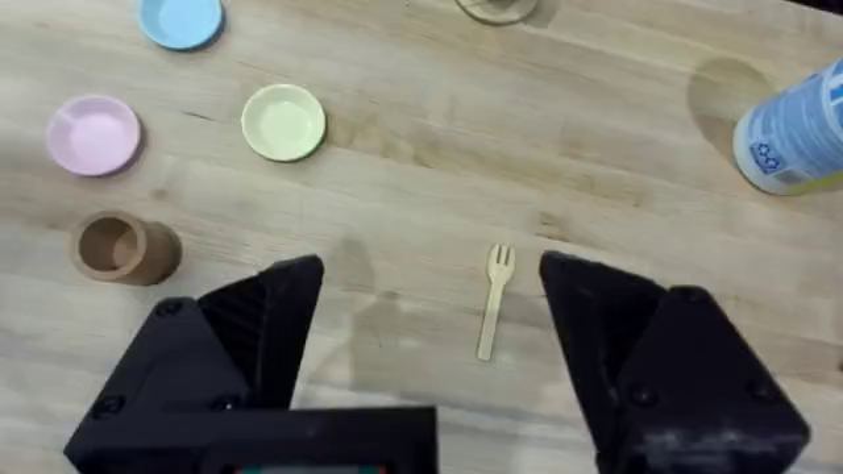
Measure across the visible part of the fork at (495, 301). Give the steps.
Actual span ~ 11.5 cm
Endpoints: (489, 361), (502, 244)
Apparent span = sqrt((502 - 489)**2 + (361 - 244)**2) = 118 px
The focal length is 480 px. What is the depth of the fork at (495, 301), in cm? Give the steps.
Distance from the camera = focal length * actual span / apparent span = 480 * 11.5 / 118 = 46.8 cm
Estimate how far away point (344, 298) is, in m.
0.454
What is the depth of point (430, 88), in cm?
50.7
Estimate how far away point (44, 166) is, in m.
0.443
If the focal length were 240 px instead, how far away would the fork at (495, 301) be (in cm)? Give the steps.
Distance from the camera = focal length * actual span / apparent span = 240 * 11.5 / 118 = 23.4 cm
